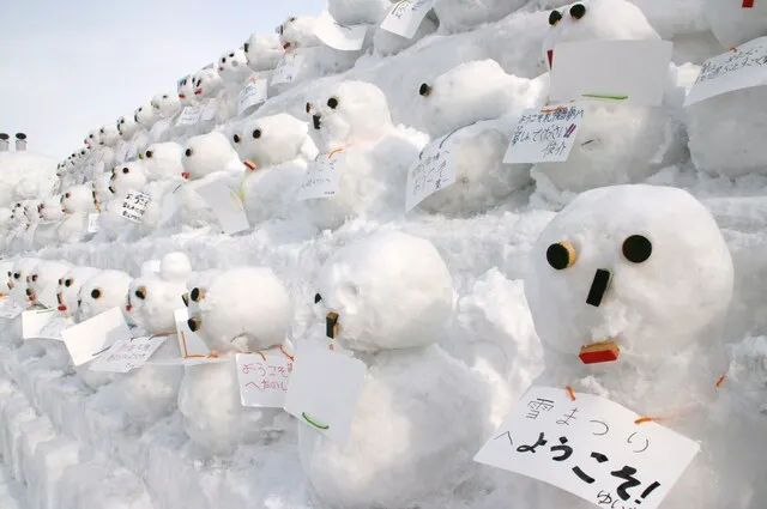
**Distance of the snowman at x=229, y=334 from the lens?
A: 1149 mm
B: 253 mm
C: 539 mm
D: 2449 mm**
A

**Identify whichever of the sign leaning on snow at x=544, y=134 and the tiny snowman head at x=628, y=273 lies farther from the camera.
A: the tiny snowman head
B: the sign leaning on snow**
B

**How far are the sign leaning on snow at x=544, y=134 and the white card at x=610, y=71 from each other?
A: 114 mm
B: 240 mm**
A

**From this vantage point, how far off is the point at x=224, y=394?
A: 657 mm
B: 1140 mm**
B

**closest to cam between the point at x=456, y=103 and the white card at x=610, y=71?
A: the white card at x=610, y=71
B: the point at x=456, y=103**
A

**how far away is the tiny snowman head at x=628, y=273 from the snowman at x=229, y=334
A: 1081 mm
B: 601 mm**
B

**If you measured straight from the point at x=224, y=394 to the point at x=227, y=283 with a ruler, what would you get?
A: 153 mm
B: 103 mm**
A

